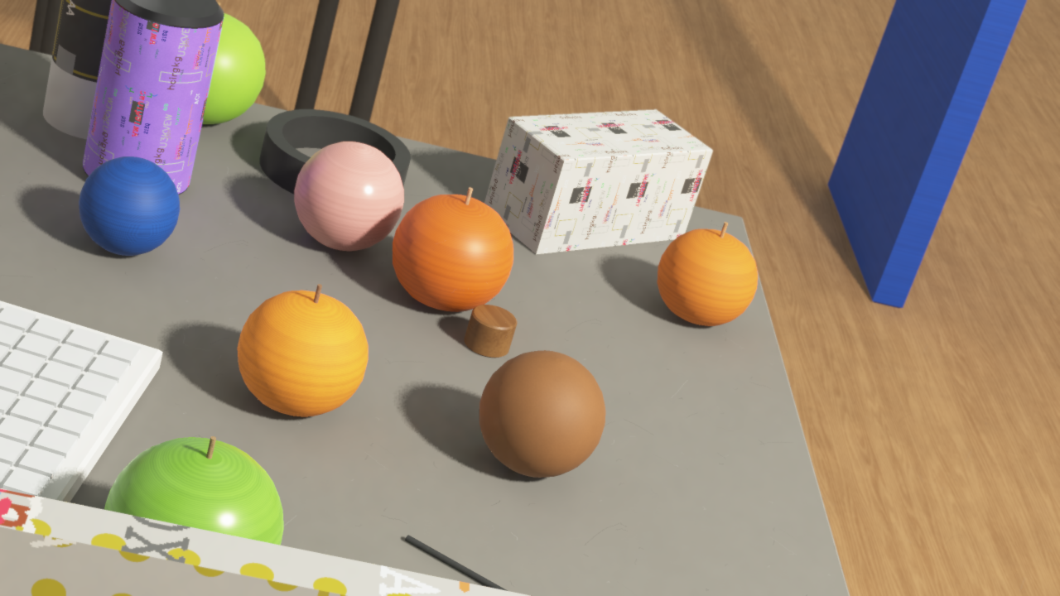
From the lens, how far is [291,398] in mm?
1003

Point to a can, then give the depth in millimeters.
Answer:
(154, 84), 1156 millimeters

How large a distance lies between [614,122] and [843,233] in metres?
1.817

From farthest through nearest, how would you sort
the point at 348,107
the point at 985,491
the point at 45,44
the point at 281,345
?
the point at 348,107
the point at 985,491
the point at 45,44
the point at 281,345

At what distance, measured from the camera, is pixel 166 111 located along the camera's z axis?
116.7 centimetres

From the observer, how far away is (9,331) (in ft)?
3.273

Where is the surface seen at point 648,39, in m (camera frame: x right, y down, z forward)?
(0.221, -0.482, 3.660)

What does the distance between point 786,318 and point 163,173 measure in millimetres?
1744

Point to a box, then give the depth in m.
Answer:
(596, 180), 1.274 m

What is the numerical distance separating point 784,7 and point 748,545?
10.315 ft

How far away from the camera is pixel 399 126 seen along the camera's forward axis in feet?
9.827

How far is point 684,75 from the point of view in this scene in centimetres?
353.6

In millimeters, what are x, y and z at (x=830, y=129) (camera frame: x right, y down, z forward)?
(533, -299, 3492)

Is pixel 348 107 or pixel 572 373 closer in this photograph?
pixel 572 373

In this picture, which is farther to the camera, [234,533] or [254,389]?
[254,389]

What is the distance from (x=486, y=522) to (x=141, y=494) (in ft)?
0.707

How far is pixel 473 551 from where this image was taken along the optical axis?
967mm

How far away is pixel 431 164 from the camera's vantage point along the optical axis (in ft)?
4.457

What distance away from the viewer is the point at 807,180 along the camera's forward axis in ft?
10.647
